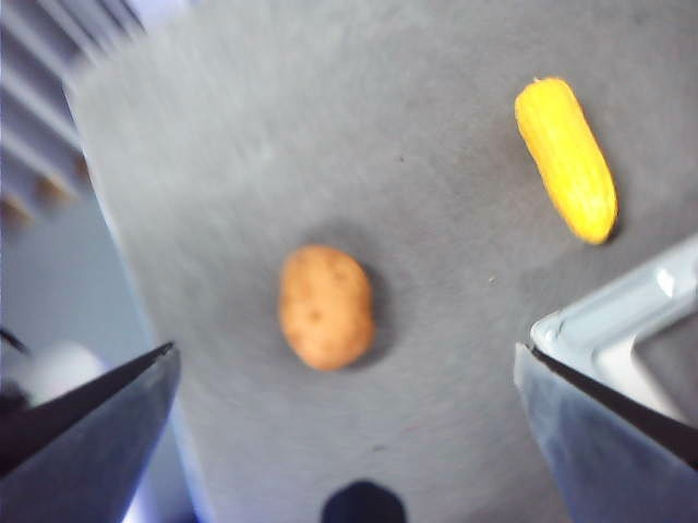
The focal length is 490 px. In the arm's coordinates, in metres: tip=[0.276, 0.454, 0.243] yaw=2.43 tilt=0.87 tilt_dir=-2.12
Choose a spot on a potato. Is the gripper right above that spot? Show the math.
Potato: at (325, 304)
Going straight down, the gripper lands at: (417, 448)
Gap right in the picture ≈ -0.050 m
Gap up in the picture ≈ 0.081 m
Picture right, in the arm's axes = (cos(yaw), sin(yaw)) = (cos(2.43), sin(2.43)) = (-0.757, 0.653)
Picture up, in the arm's axes = (-sin(yaw), cos(yaw)) = (-0.653, -0.757)
Move = gap right × picture right + gap up × picture up = -0.050 × (-0.757, 0.653) + 0.081 × (-0.653, -0.757) = (-0.015, -0.094) m
Target = tip + move = (0.276, 0.454) + (-0.015, -0.094) = (0.261, 0.360) m
Distance to move = √((-0.015)² + (-0.094)²) = 0.095 m
Lined up (within 0.02 m)? 0.095 ≥ 0.02, so no
